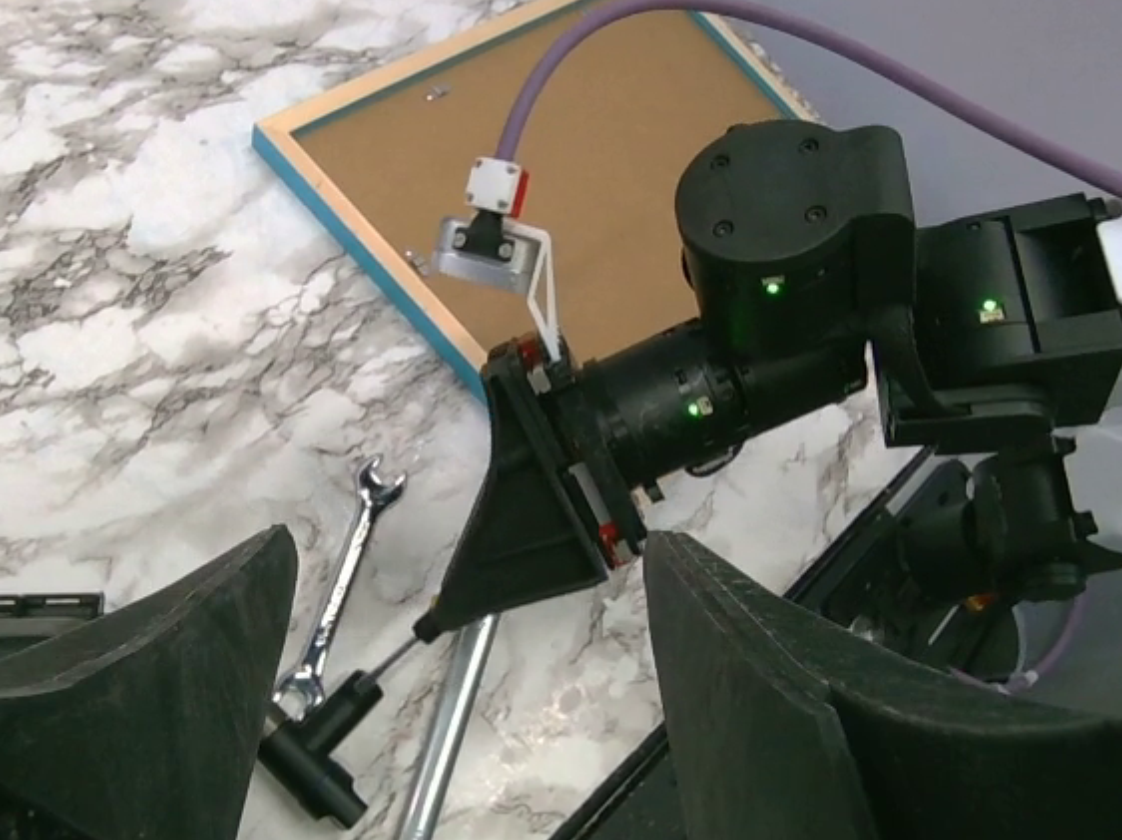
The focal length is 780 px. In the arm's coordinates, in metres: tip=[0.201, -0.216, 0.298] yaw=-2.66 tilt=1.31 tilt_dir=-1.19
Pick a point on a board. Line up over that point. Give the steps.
Board: at (376, 154)
Where the gripper would land: (309, 706)
Offset right in the image ≈ 0.008 m
Offset up in the image ≈ 0.349 m
Image right, in the arm's axes = (cos(yaw), sin(yaw)) = (cos(-2.66), sin(-2.66)) = (-0.886, -0.463)
Image up, in the arm's axes = (-sin(yaw), cos(yaw)) = (0.463, -0.886)
Move = offset right × image right + offset up × image up = 0.008 × (-0.886, -0.463) + 0.349 × (0.463, -0.886) = (0.154, -0.313) m
Goal = tip + move = (0.201, -0.216) + (0.154, -0.313) = (0.355, -0.529) m
Distance to move = √(0.154² + (-0.313)²) = 0.349 m
Lined up to begin with (within 0.02 m)? 0.349 ≥ 0.02, so no
